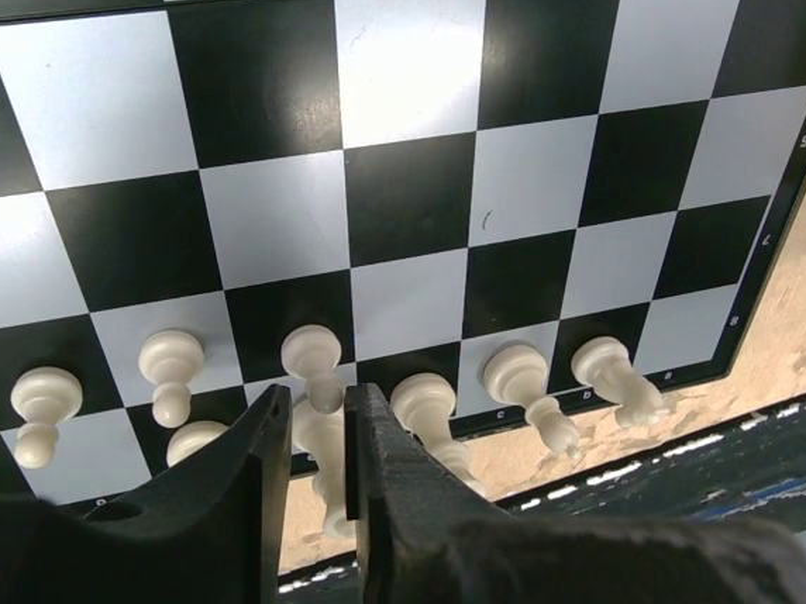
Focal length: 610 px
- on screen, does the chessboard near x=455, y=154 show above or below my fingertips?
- above
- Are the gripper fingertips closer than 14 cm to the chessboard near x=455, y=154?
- yes
